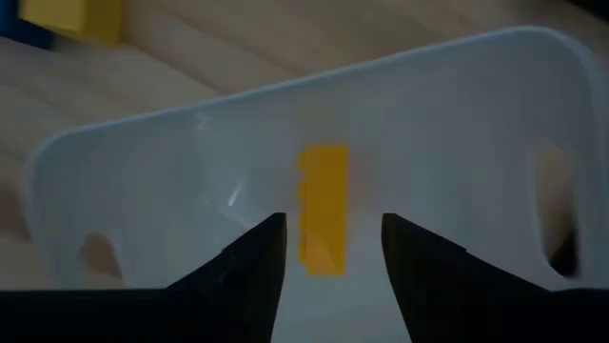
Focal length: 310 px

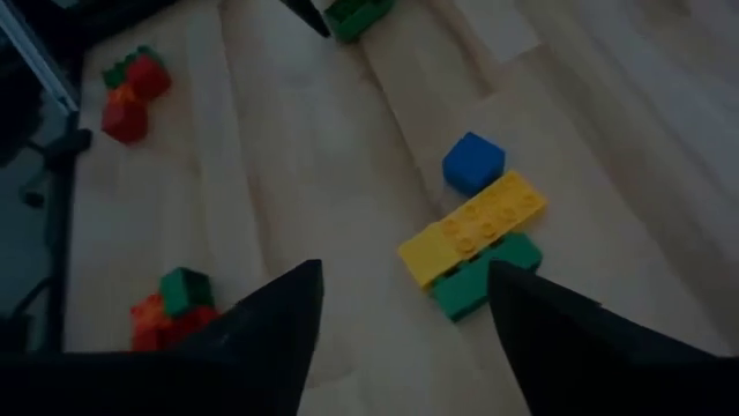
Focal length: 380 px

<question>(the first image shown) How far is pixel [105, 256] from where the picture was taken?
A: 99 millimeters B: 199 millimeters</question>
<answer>B</answer>
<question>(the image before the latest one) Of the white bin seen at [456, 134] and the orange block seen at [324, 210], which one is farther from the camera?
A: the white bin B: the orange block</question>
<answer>A</answer>
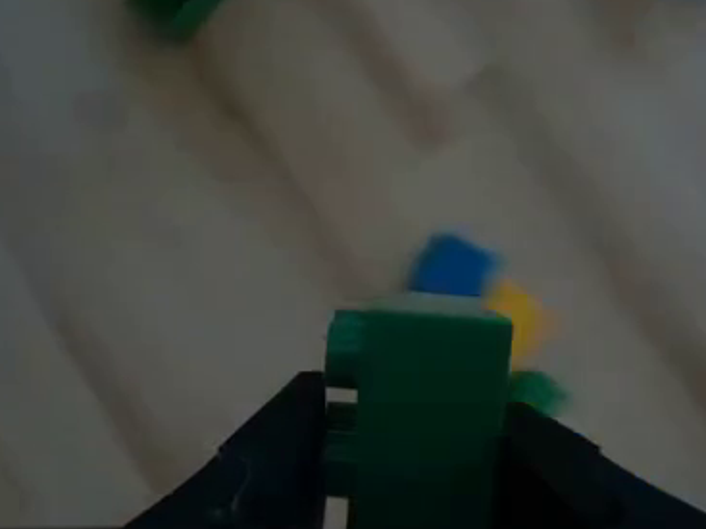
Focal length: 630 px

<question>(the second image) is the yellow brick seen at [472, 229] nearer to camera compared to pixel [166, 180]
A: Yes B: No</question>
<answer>A</answer>
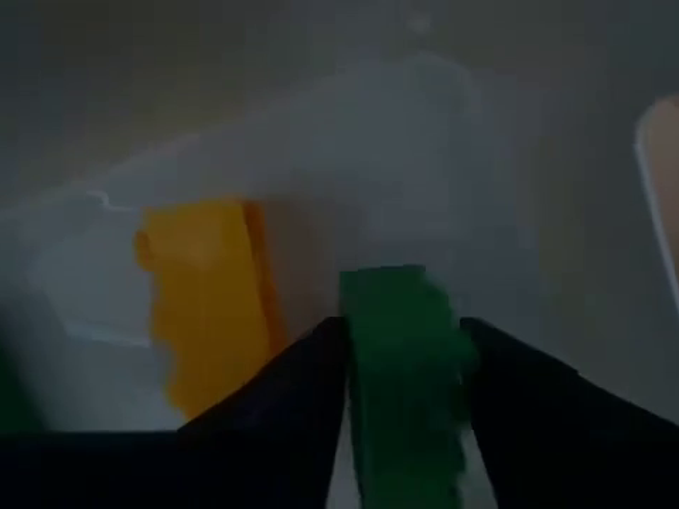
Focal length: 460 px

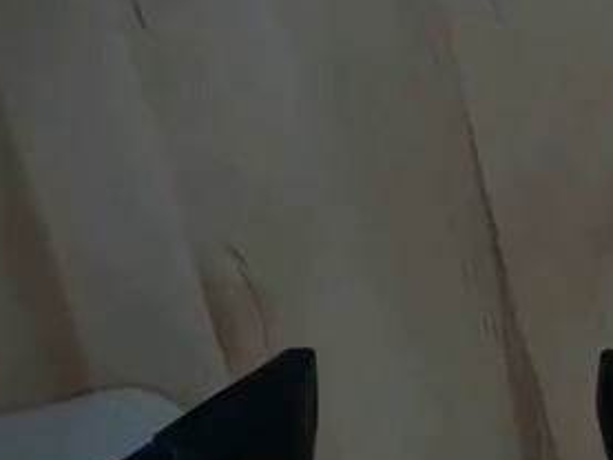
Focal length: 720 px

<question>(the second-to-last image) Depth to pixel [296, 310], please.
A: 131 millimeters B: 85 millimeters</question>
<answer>A</answer>
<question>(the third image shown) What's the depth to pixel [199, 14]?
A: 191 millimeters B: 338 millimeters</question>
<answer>B</answer>
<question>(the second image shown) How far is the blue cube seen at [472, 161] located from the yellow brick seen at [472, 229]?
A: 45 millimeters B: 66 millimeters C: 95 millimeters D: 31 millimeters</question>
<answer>A</answer>
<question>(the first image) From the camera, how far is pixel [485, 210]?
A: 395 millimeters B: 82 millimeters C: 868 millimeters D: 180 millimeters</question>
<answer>D</answer>
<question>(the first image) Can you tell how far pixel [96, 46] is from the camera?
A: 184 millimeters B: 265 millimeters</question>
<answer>A</answer>
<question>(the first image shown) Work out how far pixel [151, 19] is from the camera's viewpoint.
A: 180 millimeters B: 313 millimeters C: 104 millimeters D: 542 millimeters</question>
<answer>A</answer>
